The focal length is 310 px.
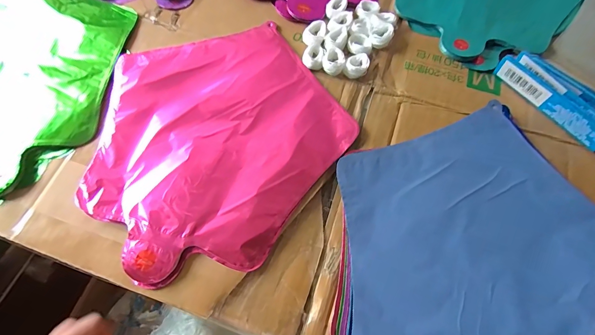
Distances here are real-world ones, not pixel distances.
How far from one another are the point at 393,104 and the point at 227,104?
16.3cm

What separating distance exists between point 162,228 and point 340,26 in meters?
0.265

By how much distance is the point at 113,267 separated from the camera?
247mm

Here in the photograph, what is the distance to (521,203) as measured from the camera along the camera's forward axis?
264 millimetres

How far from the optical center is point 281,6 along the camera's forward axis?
353mm

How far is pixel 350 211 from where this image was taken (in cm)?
26.2

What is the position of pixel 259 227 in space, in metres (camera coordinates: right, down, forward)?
(-0.031, 0.049, 0.254)

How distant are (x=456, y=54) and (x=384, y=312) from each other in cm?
26.9

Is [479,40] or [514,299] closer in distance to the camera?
[514,299]

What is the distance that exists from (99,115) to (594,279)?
446mm

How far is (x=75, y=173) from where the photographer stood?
27.4cm

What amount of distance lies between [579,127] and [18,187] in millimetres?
498

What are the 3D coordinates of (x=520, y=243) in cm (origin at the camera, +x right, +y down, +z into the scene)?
(18.2, 6.2, 25.4)

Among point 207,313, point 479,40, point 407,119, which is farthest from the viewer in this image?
point 479,40

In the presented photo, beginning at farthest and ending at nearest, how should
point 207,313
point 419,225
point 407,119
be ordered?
point 407,119
point 419,225
point 207,313

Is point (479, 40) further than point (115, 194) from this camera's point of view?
Yes

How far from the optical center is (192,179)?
0.878 feet

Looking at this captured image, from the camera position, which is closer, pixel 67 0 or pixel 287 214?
pixel 287 214

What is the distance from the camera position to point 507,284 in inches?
9.62

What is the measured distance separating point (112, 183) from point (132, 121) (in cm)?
6.2

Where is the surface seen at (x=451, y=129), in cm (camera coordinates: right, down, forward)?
(14.4, -3.6, 29.0)

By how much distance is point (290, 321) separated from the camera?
239mm

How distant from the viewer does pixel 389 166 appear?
277mm
